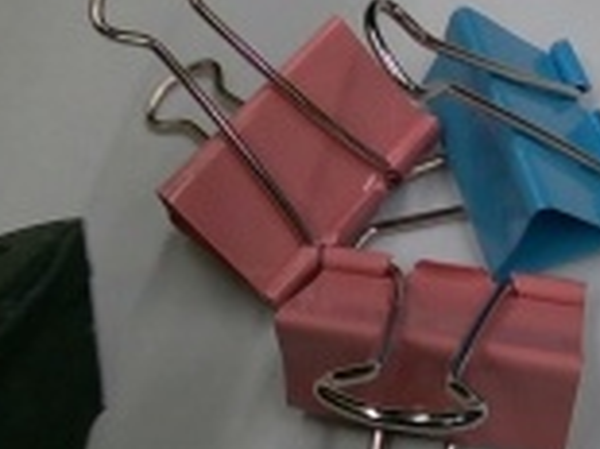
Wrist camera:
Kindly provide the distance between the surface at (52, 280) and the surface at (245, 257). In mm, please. 50
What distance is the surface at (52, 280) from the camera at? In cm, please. 8.8
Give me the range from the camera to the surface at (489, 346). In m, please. 0.111
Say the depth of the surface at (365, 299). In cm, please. 12.0
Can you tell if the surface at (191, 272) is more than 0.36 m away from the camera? No.
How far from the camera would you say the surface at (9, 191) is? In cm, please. 16.6
